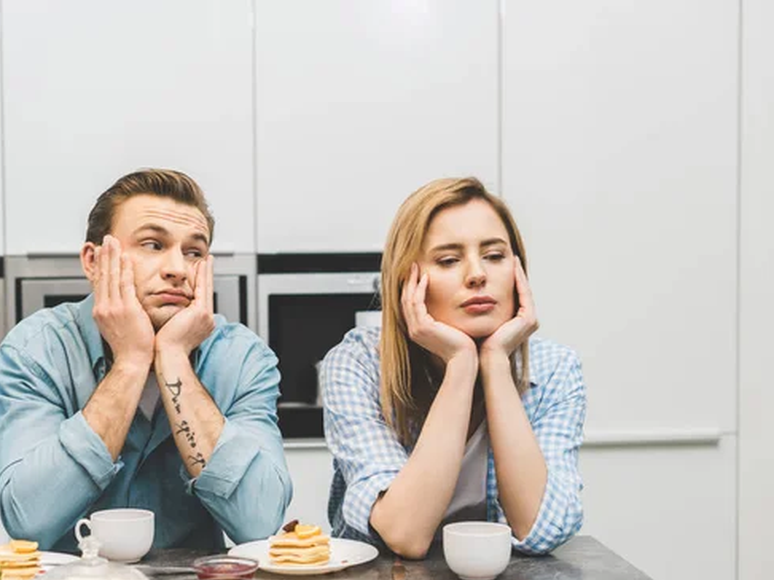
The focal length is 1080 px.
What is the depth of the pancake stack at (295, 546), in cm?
154.4
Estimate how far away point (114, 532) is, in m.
1.56
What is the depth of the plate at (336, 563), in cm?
159.8
